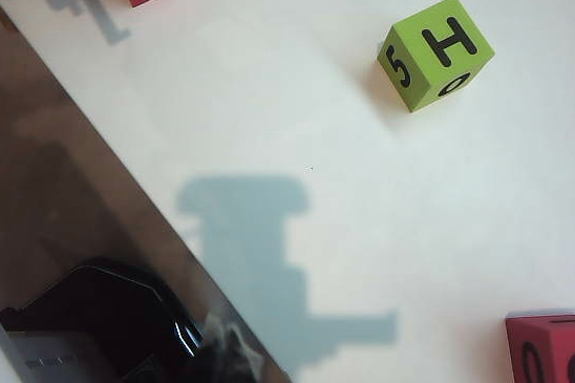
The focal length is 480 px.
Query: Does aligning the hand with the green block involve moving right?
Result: Yes.
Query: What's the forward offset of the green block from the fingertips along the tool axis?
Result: 24.8 centimetres.
